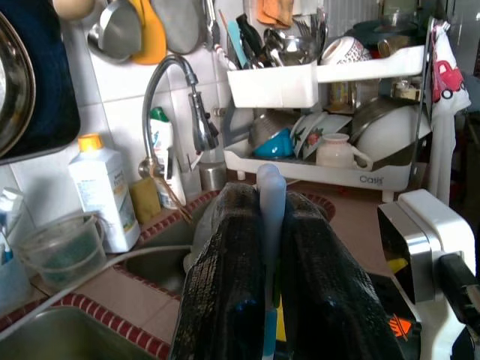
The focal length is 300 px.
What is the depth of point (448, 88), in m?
0.574
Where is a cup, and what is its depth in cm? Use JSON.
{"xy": [335, 153], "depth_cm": 70.1}
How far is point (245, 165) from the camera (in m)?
0.816
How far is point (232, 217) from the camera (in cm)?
7.5
